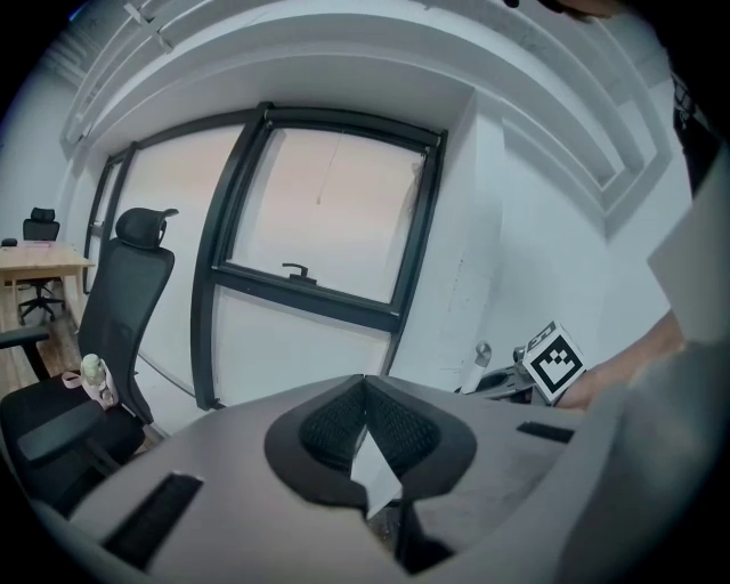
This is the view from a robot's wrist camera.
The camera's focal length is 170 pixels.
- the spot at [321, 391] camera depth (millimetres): 83
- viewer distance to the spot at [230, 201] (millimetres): 611
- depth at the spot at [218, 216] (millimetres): 587
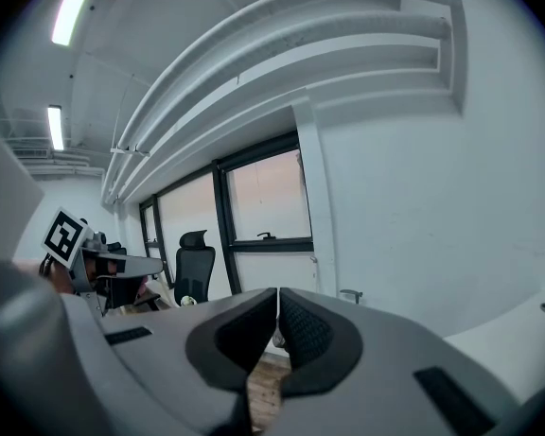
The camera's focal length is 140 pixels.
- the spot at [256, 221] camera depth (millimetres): 1305
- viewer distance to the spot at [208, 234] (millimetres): 1605
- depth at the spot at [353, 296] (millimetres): 686
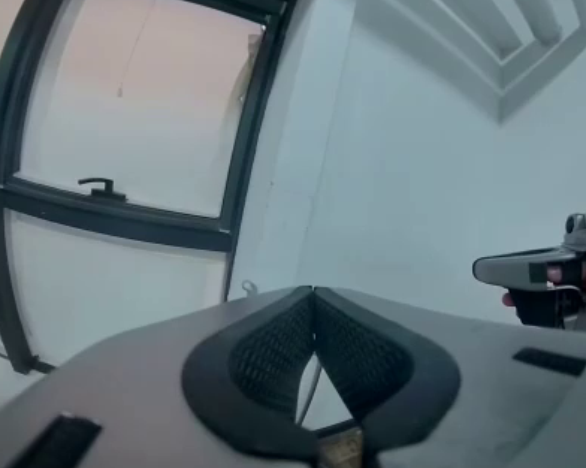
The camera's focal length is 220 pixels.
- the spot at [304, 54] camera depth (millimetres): 381
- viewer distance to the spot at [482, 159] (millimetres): 752
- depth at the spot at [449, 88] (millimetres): 587
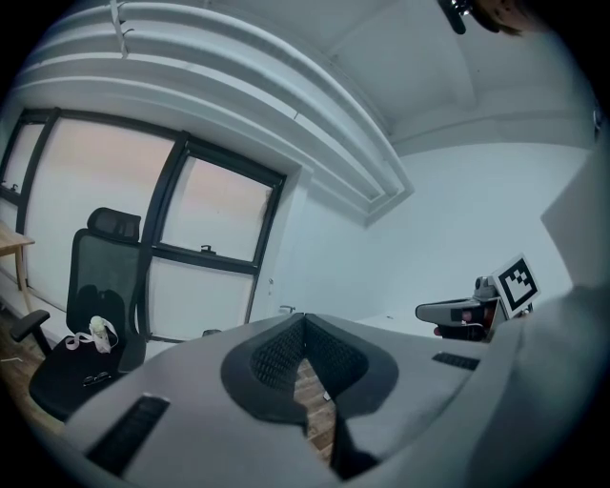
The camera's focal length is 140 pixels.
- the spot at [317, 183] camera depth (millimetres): 1209
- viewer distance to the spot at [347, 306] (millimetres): 1548
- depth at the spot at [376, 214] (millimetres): 1584
